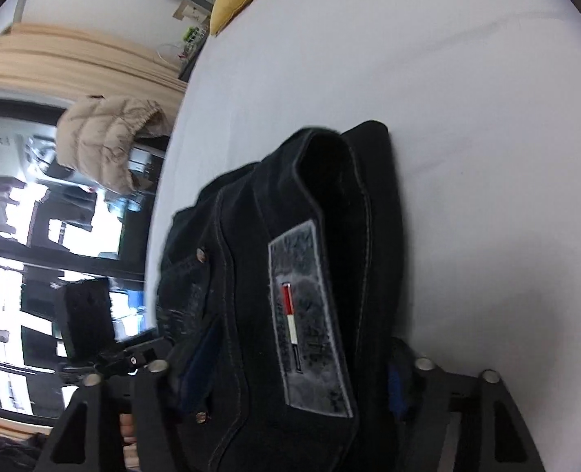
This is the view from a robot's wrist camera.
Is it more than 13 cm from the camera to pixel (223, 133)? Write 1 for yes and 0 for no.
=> 1
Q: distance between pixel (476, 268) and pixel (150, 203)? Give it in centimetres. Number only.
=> 169.2
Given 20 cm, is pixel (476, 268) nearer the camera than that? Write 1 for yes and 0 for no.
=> 1
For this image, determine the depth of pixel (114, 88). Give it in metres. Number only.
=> 1.067
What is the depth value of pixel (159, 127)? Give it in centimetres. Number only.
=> 118.4
